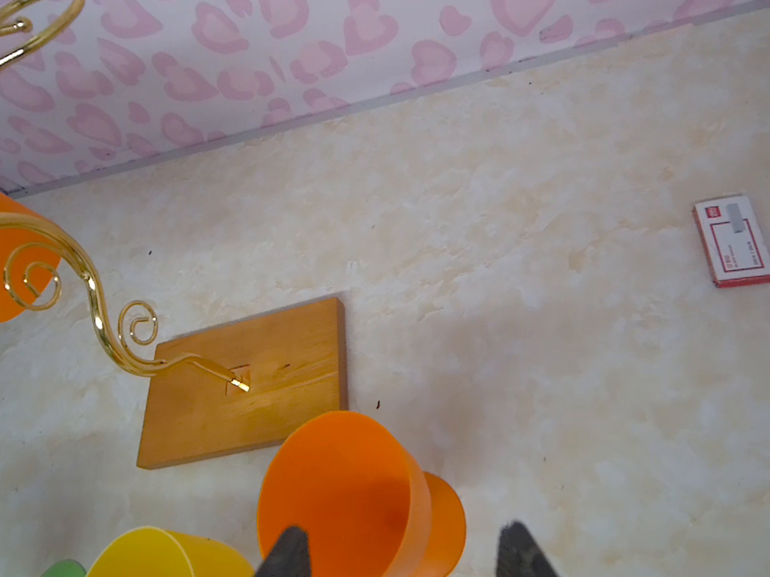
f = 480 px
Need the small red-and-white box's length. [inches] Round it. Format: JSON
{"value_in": 3}
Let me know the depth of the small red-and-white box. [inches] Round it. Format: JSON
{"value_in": 15}
